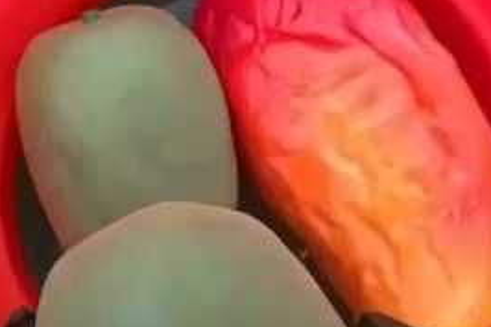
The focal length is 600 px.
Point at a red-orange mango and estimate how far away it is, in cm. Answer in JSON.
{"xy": [370, 141], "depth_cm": 13.3}
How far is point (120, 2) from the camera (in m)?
0.150
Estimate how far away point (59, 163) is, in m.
0.137
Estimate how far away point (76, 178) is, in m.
0.135
